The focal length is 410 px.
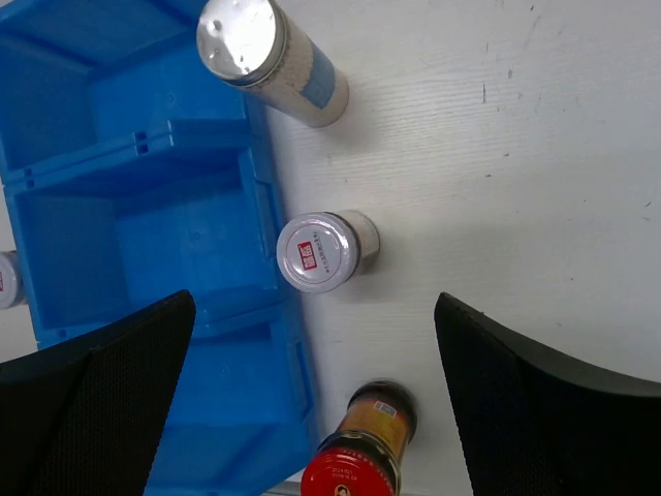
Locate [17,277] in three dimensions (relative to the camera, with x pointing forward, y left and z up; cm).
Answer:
(41.2, 32.4, -2.4)

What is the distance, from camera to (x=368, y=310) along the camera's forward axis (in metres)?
0.39

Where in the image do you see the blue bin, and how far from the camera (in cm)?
(155,227), 46.2 cm

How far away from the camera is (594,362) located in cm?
33.2

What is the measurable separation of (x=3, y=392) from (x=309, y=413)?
1.118 ft

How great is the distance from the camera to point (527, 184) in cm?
33.5

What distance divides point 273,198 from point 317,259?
10.7 cm

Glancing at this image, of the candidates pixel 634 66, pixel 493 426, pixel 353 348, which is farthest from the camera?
pixel 353 348

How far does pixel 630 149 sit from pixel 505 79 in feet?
0.36

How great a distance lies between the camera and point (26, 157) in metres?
0.39

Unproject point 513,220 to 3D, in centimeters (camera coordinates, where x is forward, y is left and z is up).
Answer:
(34.1, -15.5, 2.8)

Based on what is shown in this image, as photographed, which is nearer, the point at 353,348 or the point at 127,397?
the point at 127,397

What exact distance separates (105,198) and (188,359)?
0.21 m

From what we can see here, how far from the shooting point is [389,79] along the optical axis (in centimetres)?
36.2

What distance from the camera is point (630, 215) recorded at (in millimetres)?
313

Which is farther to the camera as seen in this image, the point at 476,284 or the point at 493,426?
the point at 476,284

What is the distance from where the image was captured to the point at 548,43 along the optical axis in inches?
12.54

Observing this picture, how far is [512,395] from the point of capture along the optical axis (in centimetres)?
8.4
